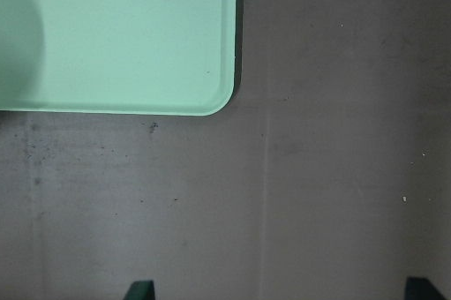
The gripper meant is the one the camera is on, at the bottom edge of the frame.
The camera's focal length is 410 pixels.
To bring the tool in line with the tray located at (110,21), nudge it left.
Seen from the camera, the tray lies at a depth of 41.3 centimetres.
